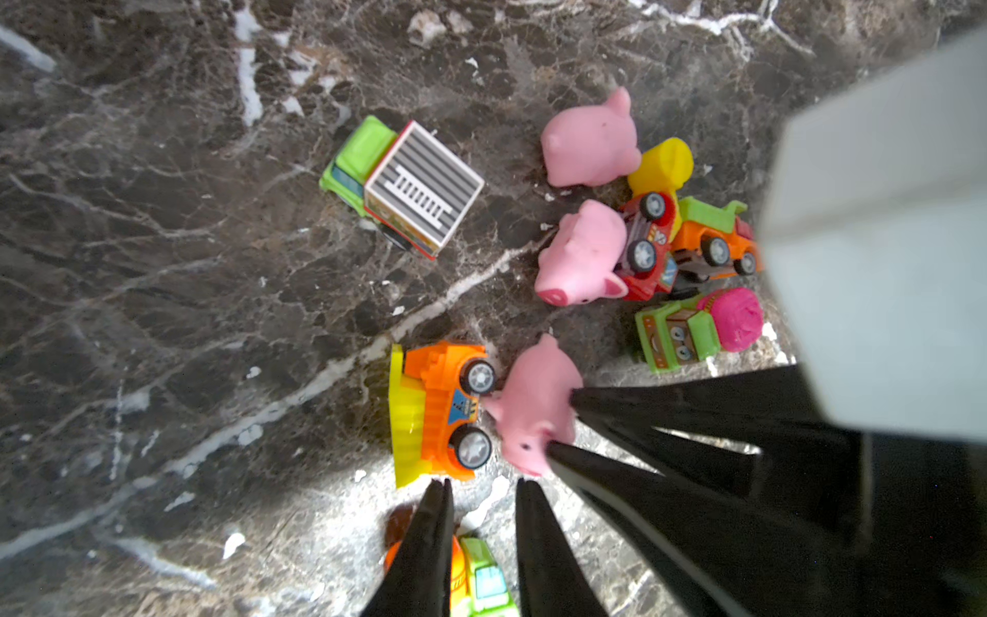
Q1. Which of left or right would make the claim 'the green car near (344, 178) isn't on the gripper's ___' a lie, judging by the camera view?
A1. left

Q2. Would it be wrong to say the green car is in the right half of the picture?
A2. yes

